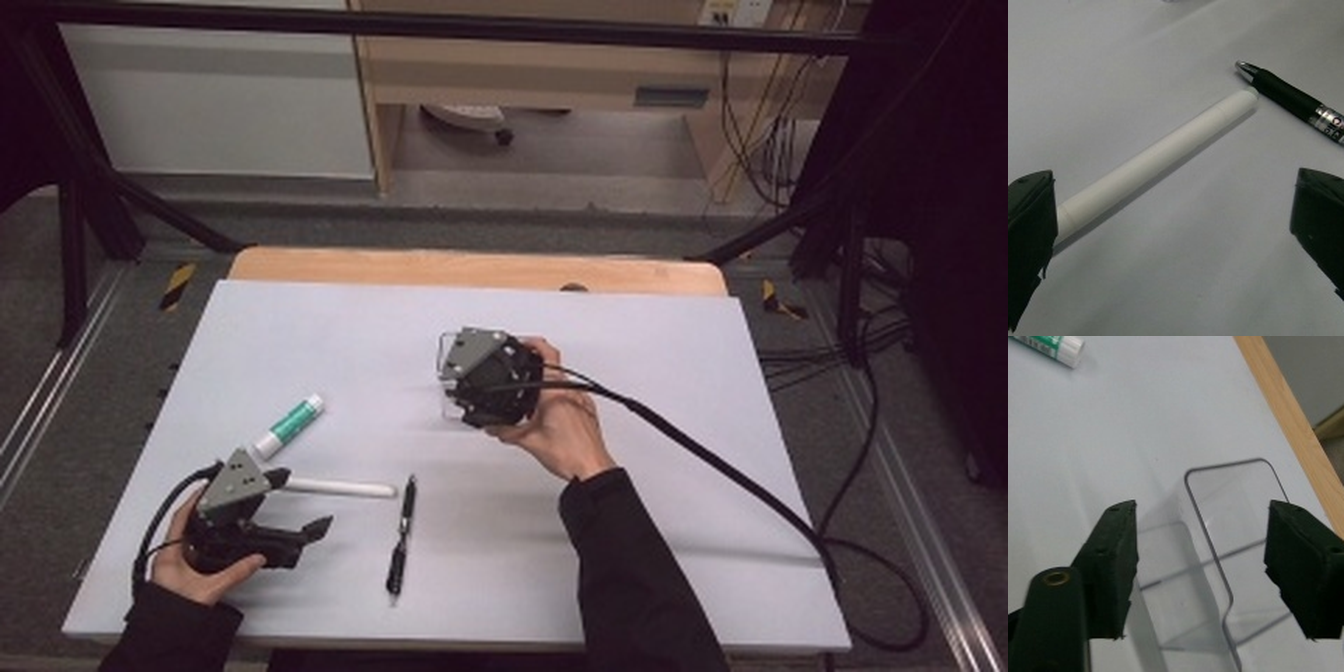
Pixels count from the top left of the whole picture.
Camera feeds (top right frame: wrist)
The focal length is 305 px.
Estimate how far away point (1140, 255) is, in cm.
12.3
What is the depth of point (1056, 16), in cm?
22.2
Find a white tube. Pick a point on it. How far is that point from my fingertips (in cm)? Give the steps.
Where the fingertips would meet: pixel (1167, 188), depth ≈ 11.4 cm
White tube: pixel (1159, 150), depth ≈ 14.1 cm
Forward = object depth - fingertip depth = 14.1 - 11.4 = 2.7 cm
Right of the fingertips ≈ -0.1 cm
Down from the fingertips ≈ -1.6 cm
Distance = √(forward² + right² + down²) = √(2.7² + (-0.1)² + (-1.6)²) = 3.1 cm
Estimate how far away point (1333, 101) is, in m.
0.17
